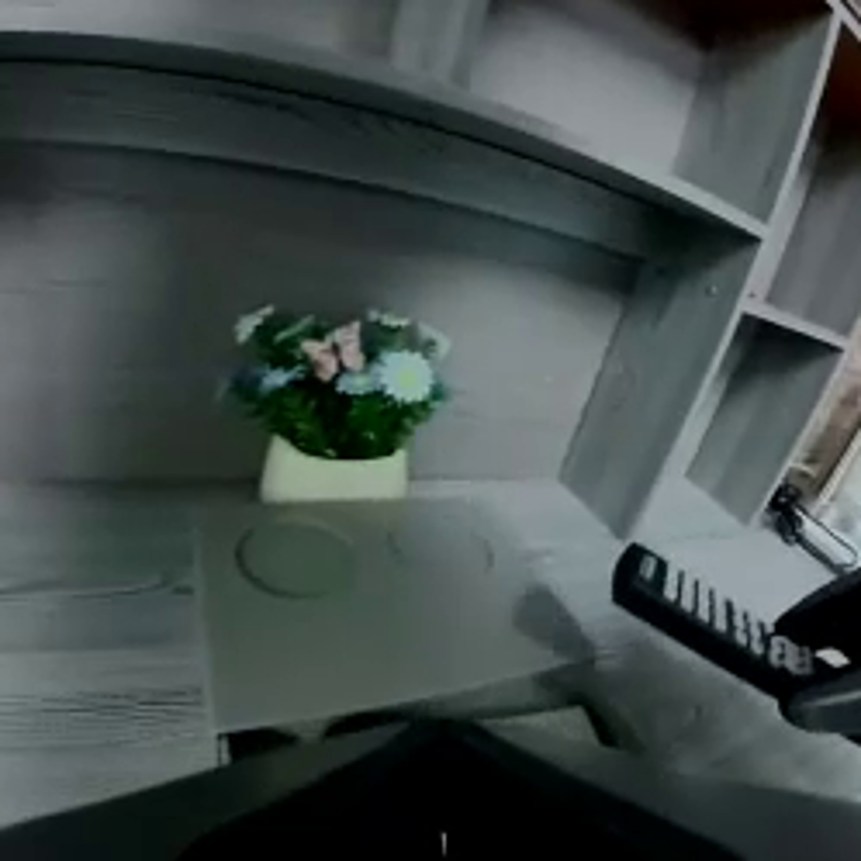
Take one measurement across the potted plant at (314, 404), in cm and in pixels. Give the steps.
Physical size ≈ 16.5 cm
Edges: (236, 404), (440, 404)
Size in the image = 440 - 236 = 204 px
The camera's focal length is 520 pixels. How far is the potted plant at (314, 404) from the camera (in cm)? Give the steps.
Depth = focal length * physical size / size in the image = 520 * 16.5 / 204 = 42.1 cm
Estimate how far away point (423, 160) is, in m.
0.364
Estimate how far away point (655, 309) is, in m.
0.502
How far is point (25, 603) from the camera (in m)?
0.295
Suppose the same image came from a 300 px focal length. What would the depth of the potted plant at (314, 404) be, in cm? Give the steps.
Depth = focal length * physical size / size in the image = 300 * 16.5 / 204 = 24.3 cm
